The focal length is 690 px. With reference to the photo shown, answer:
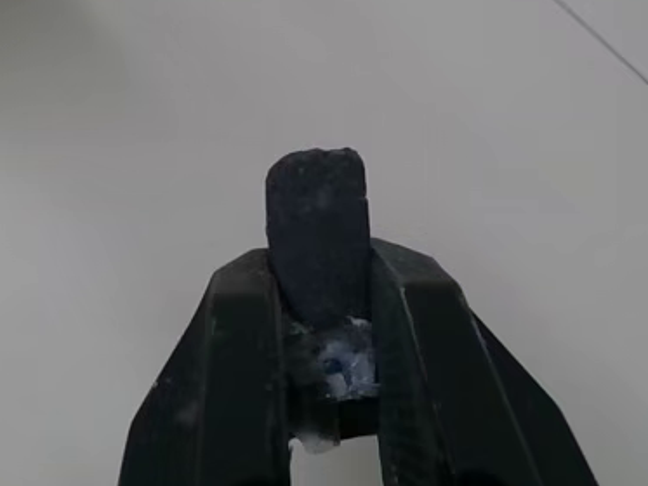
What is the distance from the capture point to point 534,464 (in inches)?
2.54

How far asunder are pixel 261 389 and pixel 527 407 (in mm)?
26

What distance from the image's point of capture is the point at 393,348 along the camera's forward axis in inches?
3.02

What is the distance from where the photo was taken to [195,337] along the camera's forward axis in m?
0.073

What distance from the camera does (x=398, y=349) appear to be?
2.94 inches

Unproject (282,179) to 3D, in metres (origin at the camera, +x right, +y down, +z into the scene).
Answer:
(-0.006, -0.008, 0.091)

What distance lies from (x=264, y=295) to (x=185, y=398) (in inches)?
0.59

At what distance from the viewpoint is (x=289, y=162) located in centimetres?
9.2

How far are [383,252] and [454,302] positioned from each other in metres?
0.016

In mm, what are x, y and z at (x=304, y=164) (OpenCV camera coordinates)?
(-3, -11, 91)

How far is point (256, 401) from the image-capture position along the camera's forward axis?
2.59 inches

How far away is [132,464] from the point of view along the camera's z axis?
0.206ft

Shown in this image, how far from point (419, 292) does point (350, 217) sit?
1.7 centimetres

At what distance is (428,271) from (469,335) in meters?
0.012

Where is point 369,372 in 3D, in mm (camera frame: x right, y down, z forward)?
(5, 15, 83)

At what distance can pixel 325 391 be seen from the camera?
0.270 ft

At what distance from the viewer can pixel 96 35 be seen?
0.190m
